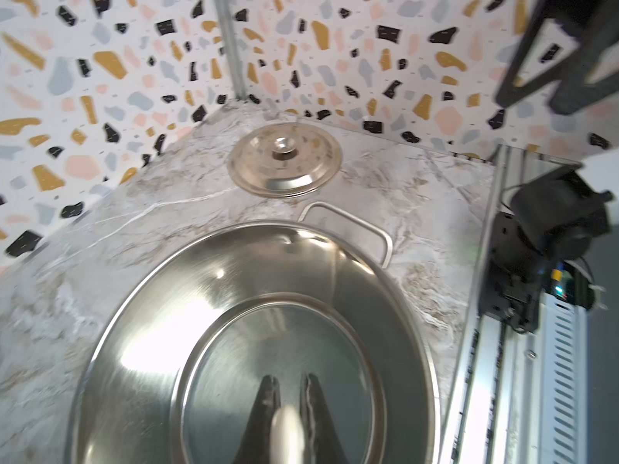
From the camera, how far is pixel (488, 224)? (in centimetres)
Pixel (488, 224) sits about 48.4 cm away.
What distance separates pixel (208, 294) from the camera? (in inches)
I'd say 11.4 in.
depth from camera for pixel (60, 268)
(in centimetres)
42.6 cm, roughly.
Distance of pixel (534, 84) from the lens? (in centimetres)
Pixel (534, 84) sits about 22.5 cm away.
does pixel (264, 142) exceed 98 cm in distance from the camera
No.
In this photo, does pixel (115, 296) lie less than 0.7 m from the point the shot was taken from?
Yes.
